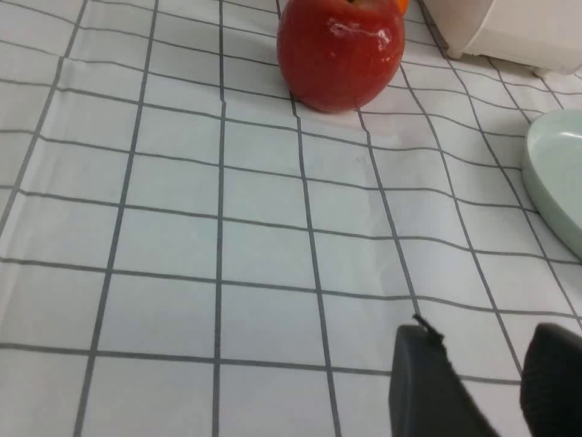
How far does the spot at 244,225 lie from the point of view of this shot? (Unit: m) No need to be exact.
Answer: Somewhere near 0.25 metres.
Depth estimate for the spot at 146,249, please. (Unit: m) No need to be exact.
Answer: About 0.22 metres.
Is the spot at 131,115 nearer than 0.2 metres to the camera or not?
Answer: no
